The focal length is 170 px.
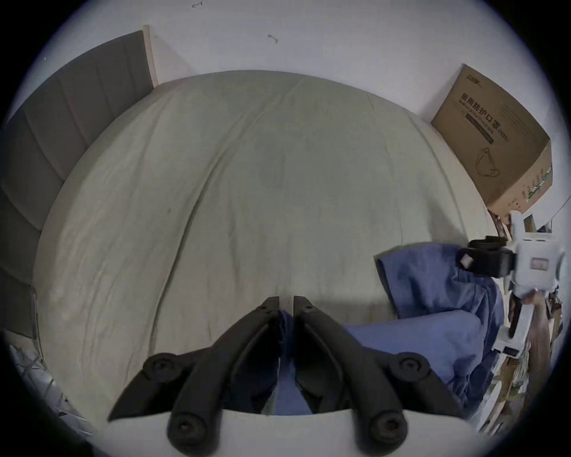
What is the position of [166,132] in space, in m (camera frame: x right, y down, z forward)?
(-0.239, -0.193, 0.247)

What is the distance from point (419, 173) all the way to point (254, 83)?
532mm

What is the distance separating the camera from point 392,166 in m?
0.266

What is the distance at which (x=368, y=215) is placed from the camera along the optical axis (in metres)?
0.203

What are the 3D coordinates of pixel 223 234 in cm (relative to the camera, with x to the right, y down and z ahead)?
(-6.5, 0.5, 16.9)

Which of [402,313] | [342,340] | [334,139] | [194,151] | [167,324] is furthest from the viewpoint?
[334,139]

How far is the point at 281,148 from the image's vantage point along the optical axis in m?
0.243

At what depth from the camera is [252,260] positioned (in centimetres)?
16.1

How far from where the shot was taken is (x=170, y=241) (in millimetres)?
157

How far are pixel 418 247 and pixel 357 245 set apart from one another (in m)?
0.104

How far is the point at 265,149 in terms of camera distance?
0.778 feet

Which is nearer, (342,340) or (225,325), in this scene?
(342,340)

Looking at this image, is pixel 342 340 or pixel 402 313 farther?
pixel 402 313

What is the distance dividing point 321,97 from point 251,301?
0.526 meters

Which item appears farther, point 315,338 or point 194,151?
point 194,151

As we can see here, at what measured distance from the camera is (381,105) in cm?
47.3

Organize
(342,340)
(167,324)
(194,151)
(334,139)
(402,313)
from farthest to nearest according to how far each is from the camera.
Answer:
(334,139) > (194,151) > (402,313) > (167,324) > (342,340)

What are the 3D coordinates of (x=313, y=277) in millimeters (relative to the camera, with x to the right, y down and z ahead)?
(27, 47, 160)

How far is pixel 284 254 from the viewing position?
16.7 centimetres

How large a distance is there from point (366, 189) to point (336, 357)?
22.6 centimetres

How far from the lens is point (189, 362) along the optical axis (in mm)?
45

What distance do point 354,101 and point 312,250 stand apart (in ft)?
1.797

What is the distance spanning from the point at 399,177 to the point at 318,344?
30.9cm
